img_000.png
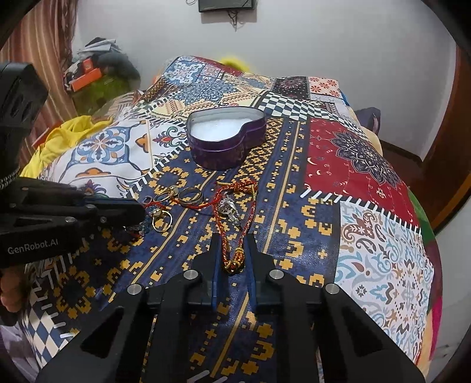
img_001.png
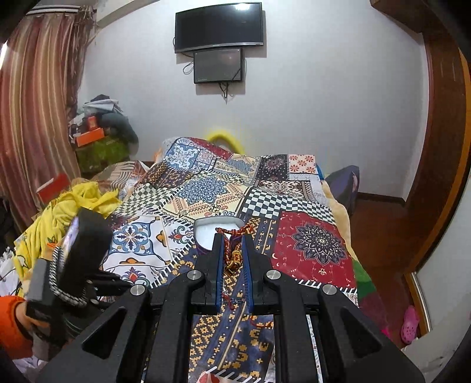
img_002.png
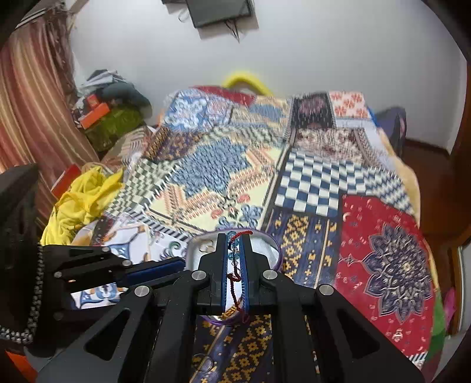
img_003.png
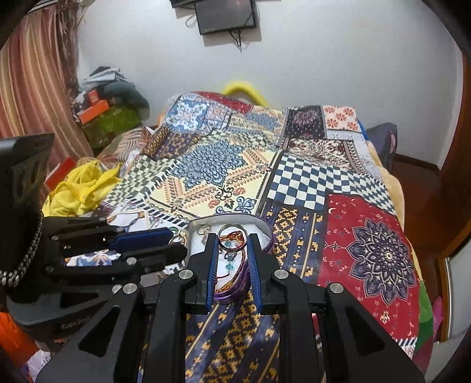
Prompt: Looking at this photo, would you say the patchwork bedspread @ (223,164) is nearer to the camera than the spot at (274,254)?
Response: no

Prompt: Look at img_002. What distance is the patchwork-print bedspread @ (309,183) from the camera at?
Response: 22.7 cm

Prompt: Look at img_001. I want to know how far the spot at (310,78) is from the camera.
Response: 109.5 cm

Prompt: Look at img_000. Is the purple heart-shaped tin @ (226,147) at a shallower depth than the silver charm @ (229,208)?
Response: no

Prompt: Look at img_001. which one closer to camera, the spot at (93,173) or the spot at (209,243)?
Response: the spot at (209,243)

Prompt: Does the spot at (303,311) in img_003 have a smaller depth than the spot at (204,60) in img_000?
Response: yes

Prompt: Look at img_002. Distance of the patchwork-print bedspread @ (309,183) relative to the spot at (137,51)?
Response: 166.7 cm

